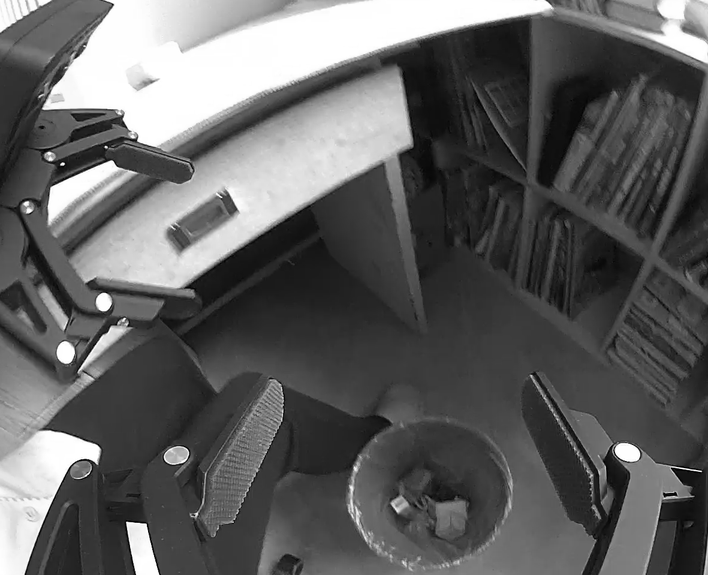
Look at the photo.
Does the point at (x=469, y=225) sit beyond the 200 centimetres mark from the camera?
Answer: no
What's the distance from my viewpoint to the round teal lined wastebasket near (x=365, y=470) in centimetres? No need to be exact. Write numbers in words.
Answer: fifty-four centimetres
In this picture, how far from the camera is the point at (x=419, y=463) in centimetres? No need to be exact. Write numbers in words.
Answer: sixty-six centimetres
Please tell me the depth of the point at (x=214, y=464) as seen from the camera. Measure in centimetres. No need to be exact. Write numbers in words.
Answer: seven centimetres
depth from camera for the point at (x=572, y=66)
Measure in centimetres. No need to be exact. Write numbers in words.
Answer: fifty centimetres
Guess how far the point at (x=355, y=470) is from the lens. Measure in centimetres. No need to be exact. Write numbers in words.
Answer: fifty-one centimetres
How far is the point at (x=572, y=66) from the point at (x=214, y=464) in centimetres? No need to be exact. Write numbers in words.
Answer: seventy-six centimetres
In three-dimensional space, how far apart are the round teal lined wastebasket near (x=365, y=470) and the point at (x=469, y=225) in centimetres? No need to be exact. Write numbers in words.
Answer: seventy-three centimetres
